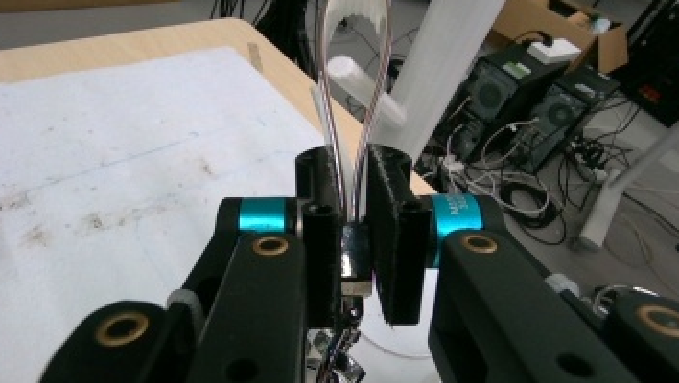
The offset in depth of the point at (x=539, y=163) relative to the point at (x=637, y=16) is -0.9 meters.
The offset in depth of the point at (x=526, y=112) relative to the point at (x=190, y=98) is 1.1 meters.
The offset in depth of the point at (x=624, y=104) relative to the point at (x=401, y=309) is 2.2 meters.
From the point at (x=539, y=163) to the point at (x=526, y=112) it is 0.2 meters.
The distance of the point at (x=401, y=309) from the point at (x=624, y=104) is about 2.7 meters.
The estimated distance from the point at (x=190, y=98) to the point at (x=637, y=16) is 2.9 meters.
